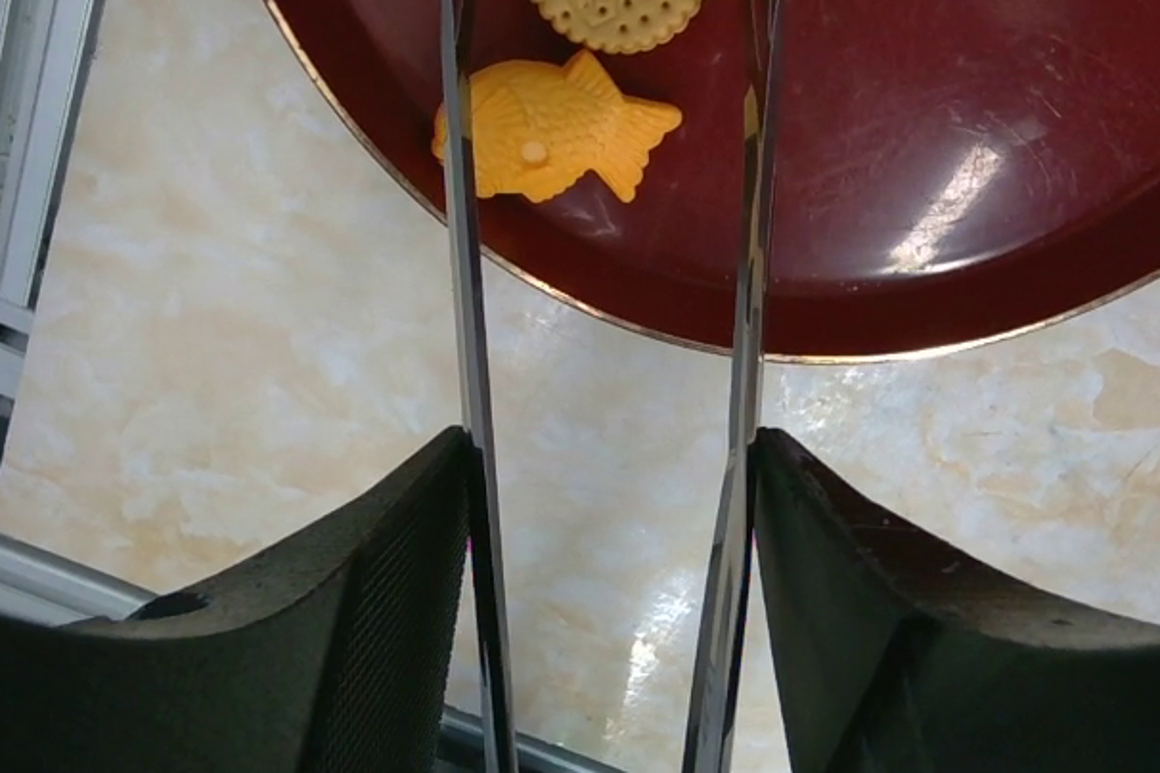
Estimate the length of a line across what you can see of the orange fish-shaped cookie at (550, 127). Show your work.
True size ≈ 5.4 cm
Opposite edges: (470, 129), (678, 124)
Size in the image = √((678 - 470)² + (129 - 124)²) = 208 px
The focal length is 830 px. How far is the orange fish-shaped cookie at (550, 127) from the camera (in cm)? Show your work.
Distance from the camera = focal length · true size / size in the image = 830 · 5.4 / 208 = 21.5 cm
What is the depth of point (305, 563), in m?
0.086
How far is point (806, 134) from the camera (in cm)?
22.6
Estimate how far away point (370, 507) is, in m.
0.104
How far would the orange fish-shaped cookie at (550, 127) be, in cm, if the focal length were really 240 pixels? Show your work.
Distance from the camera = focal length · true size / size in the image = 240 · 5.4 / 208 = 6.2 cm
